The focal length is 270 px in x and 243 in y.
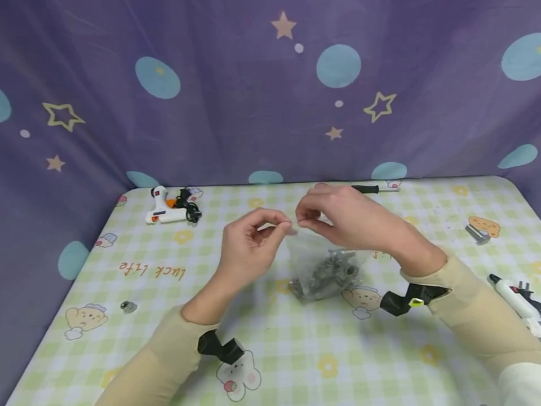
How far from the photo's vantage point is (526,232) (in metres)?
0.522

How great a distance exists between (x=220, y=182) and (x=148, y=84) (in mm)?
276

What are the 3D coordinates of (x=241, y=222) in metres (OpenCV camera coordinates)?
(-0.037, 0.028, 0.356)

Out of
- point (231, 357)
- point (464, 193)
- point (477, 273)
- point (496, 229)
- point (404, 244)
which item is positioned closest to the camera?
point (404, 244)

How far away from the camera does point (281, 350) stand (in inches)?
17.69

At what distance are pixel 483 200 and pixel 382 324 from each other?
0.425m

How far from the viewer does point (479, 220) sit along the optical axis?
1.818 ft

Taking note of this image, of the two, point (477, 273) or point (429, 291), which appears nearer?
point (429, 291)

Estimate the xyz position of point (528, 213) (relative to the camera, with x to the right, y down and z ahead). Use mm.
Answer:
(595, 27, 550)

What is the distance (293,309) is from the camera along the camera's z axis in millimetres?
487

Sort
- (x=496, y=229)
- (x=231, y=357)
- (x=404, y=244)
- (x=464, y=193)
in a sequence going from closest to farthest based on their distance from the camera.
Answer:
(x=404, y=244), (x=231, y=357), (x=496, y=229), (x=464, y=193)

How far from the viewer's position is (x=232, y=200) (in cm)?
67.9

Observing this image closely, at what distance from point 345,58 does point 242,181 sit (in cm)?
37.9

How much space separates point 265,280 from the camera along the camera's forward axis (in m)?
0.530

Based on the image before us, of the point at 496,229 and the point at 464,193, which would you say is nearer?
the point at 496,229

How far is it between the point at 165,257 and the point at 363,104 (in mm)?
523

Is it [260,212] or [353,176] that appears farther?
[353,176]

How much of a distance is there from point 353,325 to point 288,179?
38.5 centimetres

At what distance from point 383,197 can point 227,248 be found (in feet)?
1.438

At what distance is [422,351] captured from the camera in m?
0.419

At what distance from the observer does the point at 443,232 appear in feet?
1.789

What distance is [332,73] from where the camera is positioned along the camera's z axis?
43.6 centimetres

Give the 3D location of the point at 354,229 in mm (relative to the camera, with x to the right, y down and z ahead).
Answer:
(96, 34, 297)
